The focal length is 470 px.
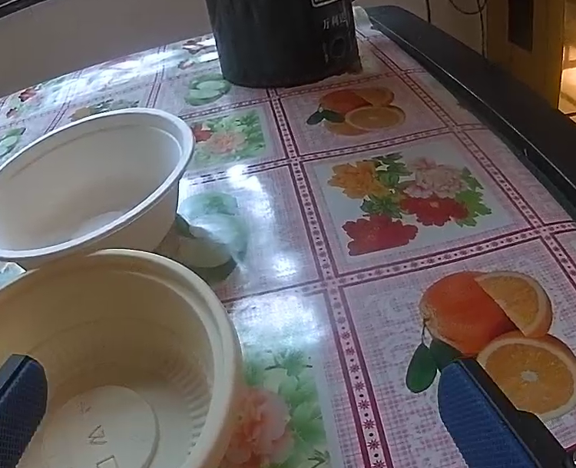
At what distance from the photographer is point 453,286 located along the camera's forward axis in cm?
22.6

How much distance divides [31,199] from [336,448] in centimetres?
25.7

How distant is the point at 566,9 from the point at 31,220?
1293 millimetres

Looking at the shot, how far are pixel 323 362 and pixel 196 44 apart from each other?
19.90 inches

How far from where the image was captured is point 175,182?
24.0 centimetres

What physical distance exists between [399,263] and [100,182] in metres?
0.213

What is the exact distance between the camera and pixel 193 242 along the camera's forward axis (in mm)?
282

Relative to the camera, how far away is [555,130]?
312 millimetres

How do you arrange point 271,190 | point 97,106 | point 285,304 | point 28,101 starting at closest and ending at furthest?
point 285,304
point 271,190
point 97,106
point 28,101

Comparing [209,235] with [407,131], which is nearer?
[209,235]

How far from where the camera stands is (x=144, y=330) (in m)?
0.210

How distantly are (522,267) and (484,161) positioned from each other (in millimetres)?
101

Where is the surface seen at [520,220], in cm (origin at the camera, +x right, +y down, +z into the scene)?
(13.7, -0.7, 25.4)

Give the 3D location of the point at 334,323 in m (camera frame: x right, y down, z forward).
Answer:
(0.022, 0.042, 0.221)

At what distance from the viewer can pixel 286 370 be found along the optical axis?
204 mm

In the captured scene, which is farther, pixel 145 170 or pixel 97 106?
pixel 97 106

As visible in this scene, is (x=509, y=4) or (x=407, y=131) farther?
(x=509, y=4)

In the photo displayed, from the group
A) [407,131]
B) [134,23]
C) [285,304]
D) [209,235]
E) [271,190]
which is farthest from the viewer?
[134,23]

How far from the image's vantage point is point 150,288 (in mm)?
200

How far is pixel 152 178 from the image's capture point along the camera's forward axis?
0.311 m

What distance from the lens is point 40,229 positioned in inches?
11.56

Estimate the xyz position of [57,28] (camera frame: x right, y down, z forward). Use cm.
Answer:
(-60.8, -55.7, 107.7)

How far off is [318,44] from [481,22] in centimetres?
118.0
